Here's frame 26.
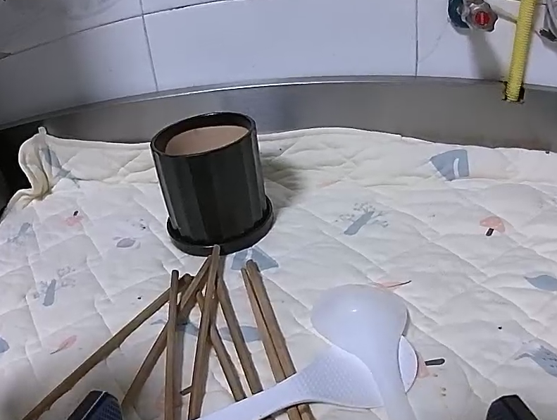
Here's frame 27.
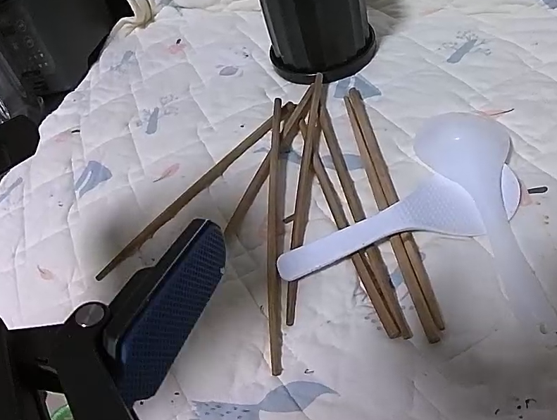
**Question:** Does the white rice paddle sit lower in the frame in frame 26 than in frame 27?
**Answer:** Yes

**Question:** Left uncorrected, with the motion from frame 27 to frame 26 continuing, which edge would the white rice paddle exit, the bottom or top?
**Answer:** Bottom

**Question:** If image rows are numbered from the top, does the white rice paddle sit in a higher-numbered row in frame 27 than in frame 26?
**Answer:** No

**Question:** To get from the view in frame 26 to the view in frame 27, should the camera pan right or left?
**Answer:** Left

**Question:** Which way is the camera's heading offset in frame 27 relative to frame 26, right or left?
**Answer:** Left

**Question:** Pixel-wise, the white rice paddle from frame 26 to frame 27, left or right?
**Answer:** Right

